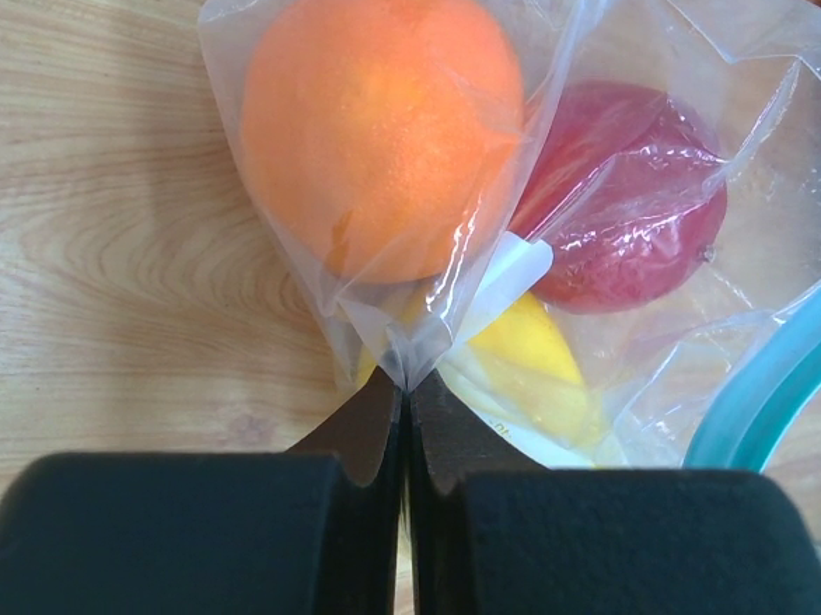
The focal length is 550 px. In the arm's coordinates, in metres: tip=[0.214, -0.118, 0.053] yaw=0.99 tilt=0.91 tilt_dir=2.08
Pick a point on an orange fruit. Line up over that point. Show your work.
Orange fruit: at (380, 118)
Where the gripper would land: (339, 332)
Offset right in the image ≈ -0.016 m (as if seen from straight overhead; perspective puts the point's pixel right of the landing spot)
Offset up in the image ≈ 0.060 m
Image right, in the arm's axes = (cos(yaw), sin(yaw)) = (cos(0.99), sin(0.99)) = (0.549, 0.836)
Image up, in the arm's axes = (-sin(yaw), cos(yaw)) = (-0.836, 0.549)
Move = offset right · image right + offset up · image up = -0.016 · (0.549, 0.836) + 0.060 · (-0.836, 0.549) = (-0.059, 0.020) m
New position = tip + move = (0.214, -0.118) + (-0.059, 0.020) = (0.155, -0.098) m
Distance to move = √((-0.059)² + 0.020²) = 0.062 m
Lined up before the move (within 0.02 m)? 0.062 ≥ 0.02, so no
